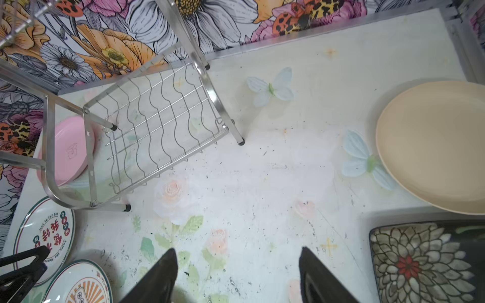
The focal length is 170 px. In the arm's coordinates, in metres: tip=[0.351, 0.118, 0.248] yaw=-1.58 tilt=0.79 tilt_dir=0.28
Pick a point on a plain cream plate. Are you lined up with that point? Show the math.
Plain cream plate: pixel (432, 146)
Where the gripper would land if lowered straight down: (270, 226)
Gap right in the picture ≈ 0.264 m
Gap up in the picture ≈ 0.118 m
Picture right, in the arm's axes = (cos(yaw), sin(yaw)) = (cos(-1.58), sin(-1.58)) = (-0.009, -1.000)
Picture up, in the arm's axes = (-sin(yaw), cos(yaw)) = (1.000, -0.009)
Move = gap right * picture right + gap up * picture up = 0.264 * (-0.009, -1.000) + 0.118 * (1.000, -0.009) = (0.116, -0.265) m
New position = tip + move = (0.351, 0.118) + (0.116, -0.265) = (0.467, -0.147) m
Length of the move = sqrt(0.116^2 + (-0.265)^2) = 0.289 m
Lined up (within 0.02 m)? 0.289 >= 0.02, so no
